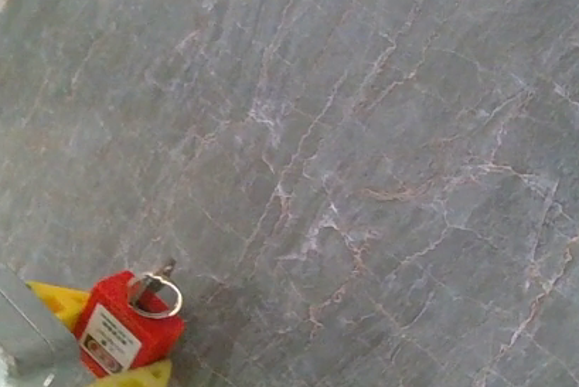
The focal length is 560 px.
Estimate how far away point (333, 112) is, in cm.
23.3
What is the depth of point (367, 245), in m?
0.214
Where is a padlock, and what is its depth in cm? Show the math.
Pixel: (128, 328)
Endpoints: (118, 274), (141, 366)
Size in the image = sqrt((141 - 118)^2 + (366 - 274)^2) = 95 px
Real size ≈ 4.3 cm
Depth = focal length * real size / size in the image = 560 * 4.3 / 95 = 25.3 cm
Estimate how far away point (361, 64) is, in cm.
22.8
